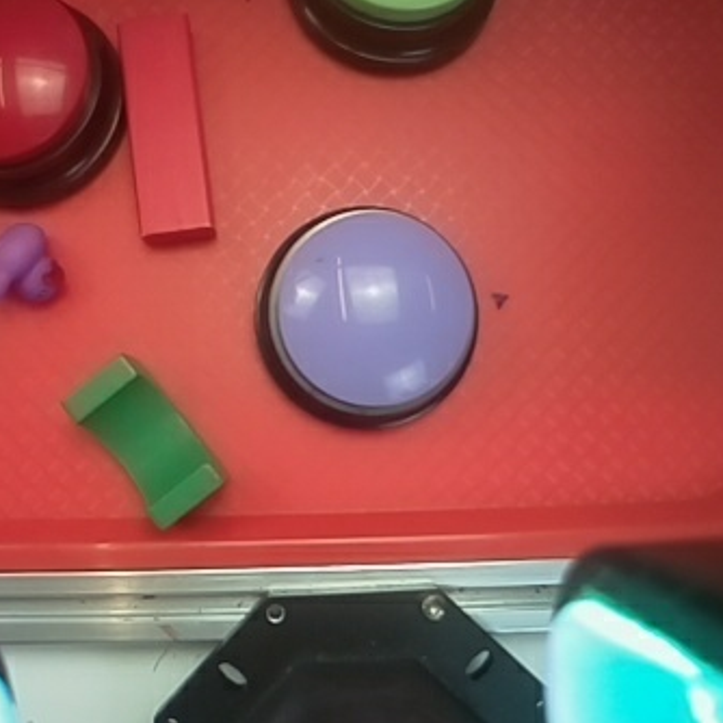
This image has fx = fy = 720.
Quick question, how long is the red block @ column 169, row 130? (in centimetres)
Approximately 9.3 cm.

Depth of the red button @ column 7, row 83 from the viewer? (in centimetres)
Approximately 26.0 cm.

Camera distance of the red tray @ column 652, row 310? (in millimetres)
Approximately 297 mm.

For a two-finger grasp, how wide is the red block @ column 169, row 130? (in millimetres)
Approximately 30 mm.

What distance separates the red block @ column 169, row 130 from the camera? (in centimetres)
Approximately 28.4 cm.

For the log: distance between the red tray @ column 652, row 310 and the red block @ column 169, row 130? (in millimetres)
Approximately 214 mm.

